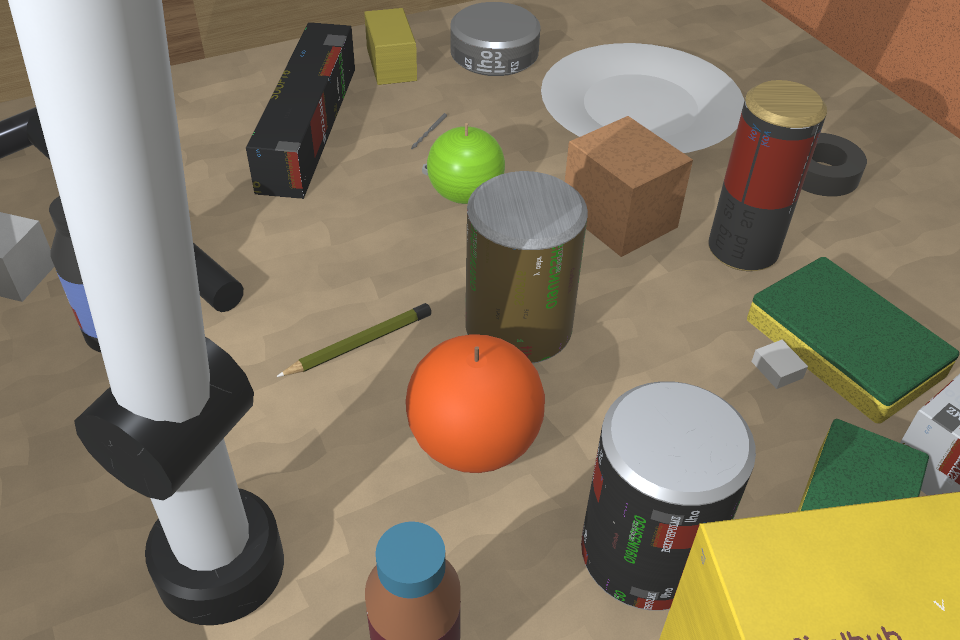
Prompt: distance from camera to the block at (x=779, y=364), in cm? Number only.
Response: 62

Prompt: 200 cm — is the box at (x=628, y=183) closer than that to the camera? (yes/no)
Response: Yes.

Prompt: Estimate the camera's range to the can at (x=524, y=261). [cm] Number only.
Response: 56

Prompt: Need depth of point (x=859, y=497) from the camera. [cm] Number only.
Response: 52

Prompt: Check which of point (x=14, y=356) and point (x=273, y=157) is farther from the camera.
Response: point (x=273, y=157)

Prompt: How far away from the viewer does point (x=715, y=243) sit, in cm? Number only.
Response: 69

